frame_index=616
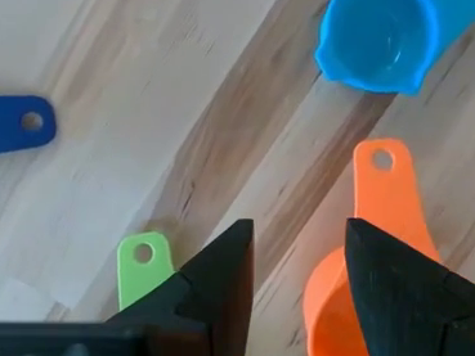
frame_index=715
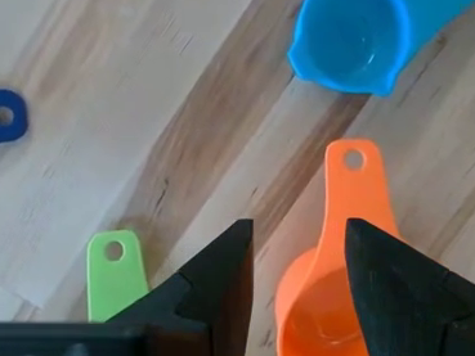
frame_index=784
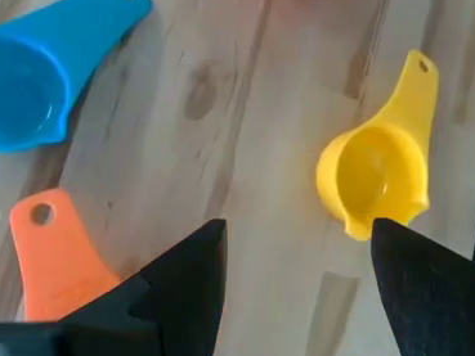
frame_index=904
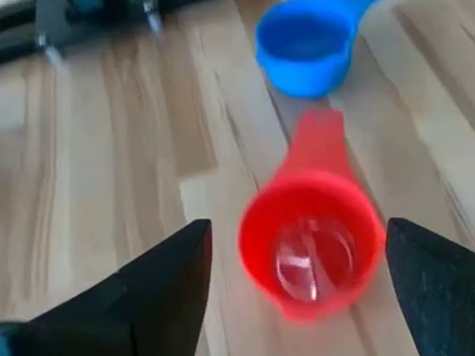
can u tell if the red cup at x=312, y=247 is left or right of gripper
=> right
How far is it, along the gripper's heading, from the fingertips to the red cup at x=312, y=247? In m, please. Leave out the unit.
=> 0.14
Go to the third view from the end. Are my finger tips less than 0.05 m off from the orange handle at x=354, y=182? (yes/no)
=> no
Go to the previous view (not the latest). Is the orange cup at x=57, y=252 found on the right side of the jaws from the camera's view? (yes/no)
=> no
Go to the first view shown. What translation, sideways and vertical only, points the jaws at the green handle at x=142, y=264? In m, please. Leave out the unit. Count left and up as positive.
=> (0.08, -0.07)
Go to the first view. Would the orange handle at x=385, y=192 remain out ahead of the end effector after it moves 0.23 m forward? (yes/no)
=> no
